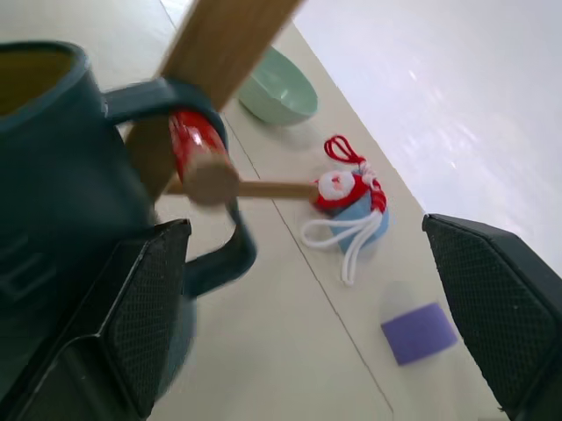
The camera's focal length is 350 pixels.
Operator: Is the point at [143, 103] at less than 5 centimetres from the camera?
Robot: No
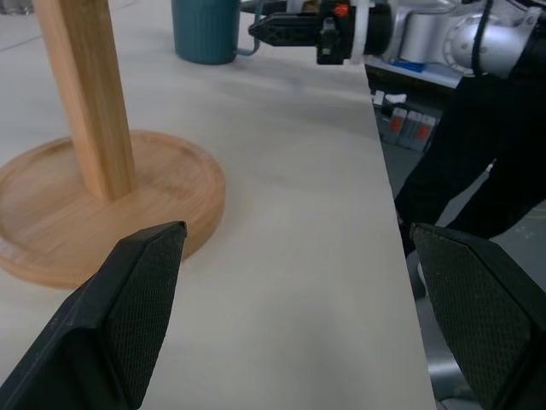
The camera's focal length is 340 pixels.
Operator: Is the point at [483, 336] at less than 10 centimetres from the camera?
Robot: Yes
